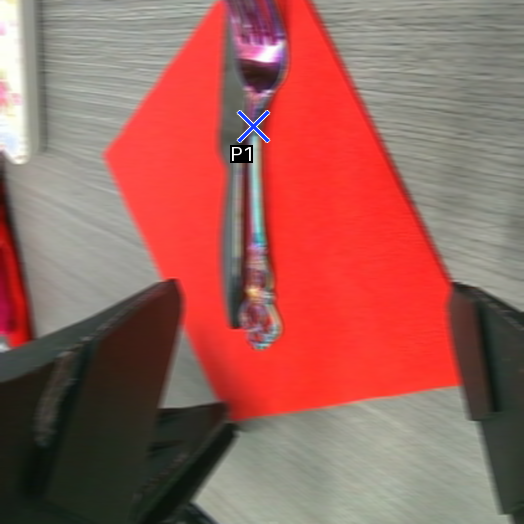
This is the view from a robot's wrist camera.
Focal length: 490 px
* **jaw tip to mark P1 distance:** 11.0 cm
